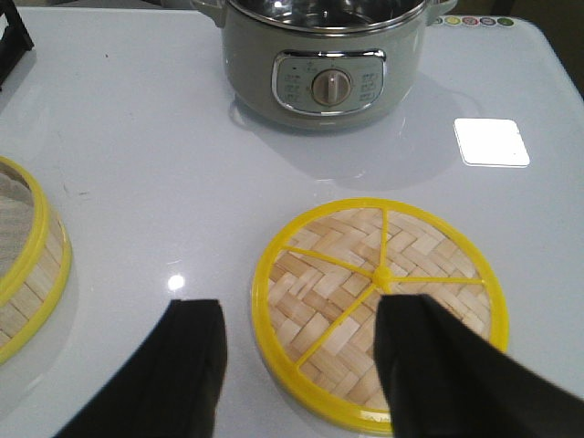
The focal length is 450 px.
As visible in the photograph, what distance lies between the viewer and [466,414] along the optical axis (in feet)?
0.25

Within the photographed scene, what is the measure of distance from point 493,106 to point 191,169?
0.40 m

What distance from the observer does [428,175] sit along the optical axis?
51.6 centimetres

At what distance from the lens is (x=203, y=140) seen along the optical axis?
21.53 inches

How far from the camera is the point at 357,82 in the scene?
476 millimetres

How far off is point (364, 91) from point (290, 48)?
9.3cm

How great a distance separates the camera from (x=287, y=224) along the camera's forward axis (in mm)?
470

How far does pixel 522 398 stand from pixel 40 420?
0.38 m

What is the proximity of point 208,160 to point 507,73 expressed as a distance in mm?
442

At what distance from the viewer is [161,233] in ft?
1.50

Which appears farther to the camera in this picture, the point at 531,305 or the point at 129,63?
the point at 129,63

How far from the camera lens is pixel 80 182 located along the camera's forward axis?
0.50 meters

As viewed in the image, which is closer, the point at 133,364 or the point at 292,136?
the point at 133,364

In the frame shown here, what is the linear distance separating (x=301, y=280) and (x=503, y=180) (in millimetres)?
277

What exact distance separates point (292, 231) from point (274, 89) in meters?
0.16

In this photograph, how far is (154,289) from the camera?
1.373 ft

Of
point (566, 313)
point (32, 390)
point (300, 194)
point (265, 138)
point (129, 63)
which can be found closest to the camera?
point (32, 390)

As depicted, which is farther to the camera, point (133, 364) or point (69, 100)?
point (69, 100)

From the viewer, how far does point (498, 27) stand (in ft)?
2.37

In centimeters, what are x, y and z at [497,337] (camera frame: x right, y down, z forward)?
(17.1, 10.6, 37.2)

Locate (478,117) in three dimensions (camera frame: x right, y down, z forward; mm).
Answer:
(243, -117, 581)

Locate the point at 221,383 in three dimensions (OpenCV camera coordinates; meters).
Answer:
(-0.016, 0.042, 0.109)

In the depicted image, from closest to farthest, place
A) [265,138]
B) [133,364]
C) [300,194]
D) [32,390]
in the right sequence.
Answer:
[133,364]
[32,390]
[300,194]
[265,138]
